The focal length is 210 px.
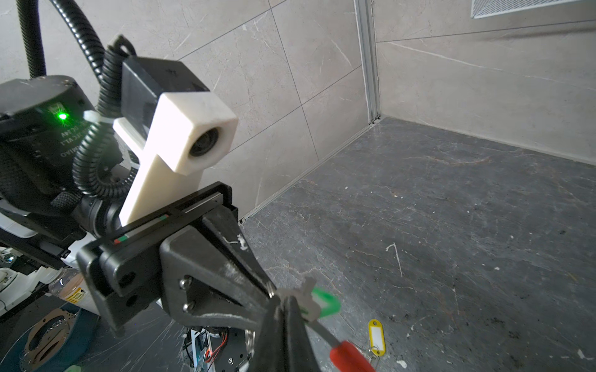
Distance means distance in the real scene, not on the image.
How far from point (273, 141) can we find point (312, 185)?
19.1 cm

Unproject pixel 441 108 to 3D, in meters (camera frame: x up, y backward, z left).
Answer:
(0.214, -0.613, -0.462)

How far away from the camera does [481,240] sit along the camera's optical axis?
384 millimetres

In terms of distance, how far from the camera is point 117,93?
102mm

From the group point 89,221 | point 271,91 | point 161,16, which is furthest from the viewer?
point 271,91

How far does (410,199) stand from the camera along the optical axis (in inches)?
19.60

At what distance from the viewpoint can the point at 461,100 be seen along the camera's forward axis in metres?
0.56

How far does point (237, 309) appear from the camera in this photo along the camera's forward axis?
12.8 cm

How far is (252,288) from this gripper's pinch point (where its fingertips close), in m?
0.03

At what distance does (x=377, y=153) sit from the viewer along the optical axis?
65.4cm

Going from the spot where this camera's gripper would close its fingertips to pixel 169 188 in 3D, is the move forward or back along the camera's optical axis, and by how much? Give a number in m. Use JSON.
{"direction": "forward", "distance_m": 0.032}

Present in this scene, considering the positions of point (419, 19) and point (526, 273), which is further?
point (419, 19)

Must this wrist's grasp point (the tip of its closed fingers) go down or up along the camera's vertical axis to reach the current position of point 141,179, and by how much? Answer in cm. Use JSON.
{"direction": "up", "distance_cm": 5.4}

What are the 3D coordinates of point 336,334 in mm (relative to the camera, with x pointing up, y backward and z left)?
(-246, -370, -92)

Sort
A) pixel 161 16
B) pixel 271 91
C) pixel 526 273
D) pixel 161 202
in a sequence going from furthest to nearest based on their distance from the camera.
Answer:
pixel 271 91 → pixel 161 16 → pixel 526 273 → pixel 161 202

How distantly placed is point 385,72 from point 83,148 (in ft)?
2.71

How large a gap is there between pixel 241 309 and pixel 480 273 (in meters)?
0.43

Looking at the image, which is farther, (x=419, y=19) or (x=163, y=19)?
(x=419, y=19)

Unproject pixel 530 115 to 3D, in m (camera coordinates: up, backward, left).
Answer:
(0.145, -0.461, -0.541)

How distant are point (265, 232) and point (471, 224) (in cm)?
47.0

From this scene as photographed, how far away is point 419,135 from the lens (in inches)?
25.04

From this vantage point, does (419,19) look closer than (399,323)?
No

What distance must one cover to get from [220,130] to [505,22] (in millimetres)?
641

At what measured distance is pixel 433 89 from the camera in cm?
60.7

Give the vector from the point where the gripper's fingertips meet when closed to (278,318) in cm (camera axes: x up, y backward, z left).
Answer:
(0.5, 1.8, 0.1)

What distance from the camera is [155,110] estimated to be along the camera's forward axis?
8.7cm

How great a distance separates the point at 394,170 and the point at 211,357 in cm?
59.7
